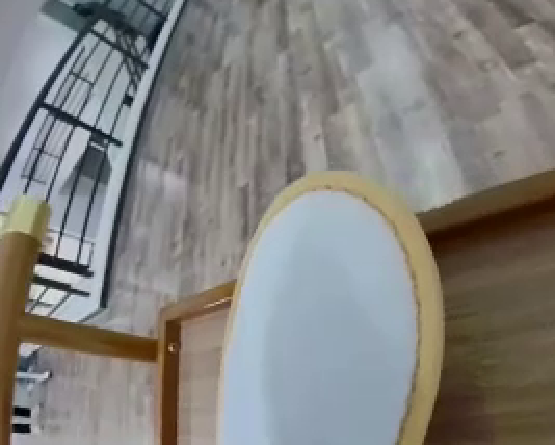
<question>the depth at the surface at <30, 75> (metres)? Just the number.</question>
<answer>5.21</answer>
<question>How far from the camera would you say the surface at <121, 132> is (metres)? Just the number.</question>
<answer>3.41</answer>
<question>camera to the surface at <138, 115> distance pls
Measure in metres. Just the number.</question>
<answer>3.29</answer>
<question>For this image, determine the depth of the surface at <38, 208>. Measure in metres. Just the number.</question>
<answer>0.20</answer>
